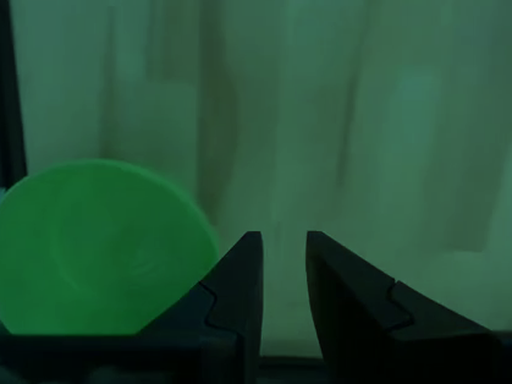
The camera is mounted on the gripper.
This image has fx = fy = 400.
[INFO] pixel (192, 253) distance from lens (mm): 215
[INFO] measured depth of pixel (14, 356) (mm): 33
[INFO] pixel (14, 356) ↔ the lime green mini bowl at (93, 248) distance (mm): 212
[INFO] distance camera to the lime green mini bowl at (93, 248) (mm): 231
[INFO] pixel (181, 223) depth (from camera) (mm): 208
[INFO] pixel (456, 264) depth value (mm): 239
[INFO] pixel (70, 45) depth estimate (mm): 205
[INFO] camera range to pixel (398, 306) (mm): 66
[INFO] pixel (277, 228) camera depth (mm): 233
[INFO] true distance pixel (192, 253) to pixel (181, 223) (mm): 19
